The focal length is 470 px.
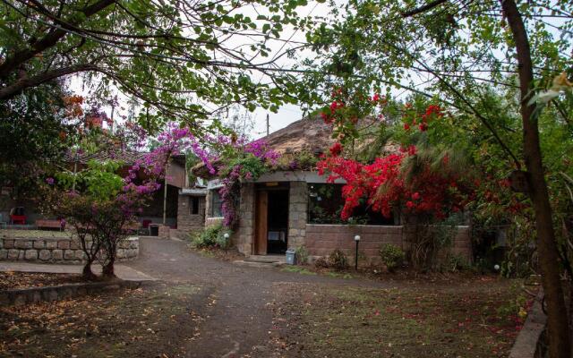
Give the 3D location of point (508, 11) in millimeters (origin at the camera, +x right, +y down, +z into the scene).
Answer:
(1368, -1032, 2877)

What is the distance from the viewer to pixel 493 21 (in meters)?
4.78

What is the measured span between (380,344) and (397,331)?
0.63 metres

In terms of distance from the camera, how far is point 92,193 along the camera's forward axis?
26.5ft

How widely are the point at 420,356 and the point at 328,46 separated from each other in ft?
10.3

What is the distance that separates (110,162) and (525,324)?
277 inches

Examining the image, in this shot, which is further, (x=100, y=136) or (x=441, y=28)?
(x=100, y=136)

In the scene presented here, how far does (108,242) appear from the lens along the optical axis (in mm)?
8062

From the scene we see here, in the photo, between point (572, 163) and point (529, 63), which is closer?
point (529, 63)

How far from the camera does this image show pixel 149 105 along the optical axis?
20.3 feet

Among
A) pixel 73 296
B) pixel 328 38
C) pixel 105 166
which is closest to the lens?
pixel 328 38

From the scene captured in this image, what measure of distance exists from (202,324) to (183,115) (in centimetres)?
273

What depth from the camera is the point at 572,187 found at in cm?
396

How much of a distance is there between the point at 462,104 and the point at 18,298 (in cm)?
589

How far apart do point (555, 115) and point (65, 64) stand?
21.3ft

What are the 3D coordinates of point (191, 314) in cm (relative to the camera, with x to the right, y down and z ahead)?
(-131, 186, 641)

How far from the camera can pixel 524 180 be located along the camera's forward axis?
8.93 feet

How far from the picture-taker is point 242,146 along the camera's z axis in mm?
14000

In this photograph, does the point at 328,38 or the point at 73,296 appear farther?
the point at 73,296

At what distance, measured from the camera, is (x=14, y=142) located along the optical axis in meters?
6.43

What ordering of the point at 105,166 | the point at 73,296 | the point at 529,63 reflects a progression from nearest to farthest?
the point at 529,63, the point at 73,296, the point at 105,166

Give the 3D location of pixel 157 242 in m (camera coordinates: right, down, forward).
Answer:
(-4.81, 2.35, 17.41)

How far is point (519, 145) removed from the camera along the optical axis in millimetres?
3922
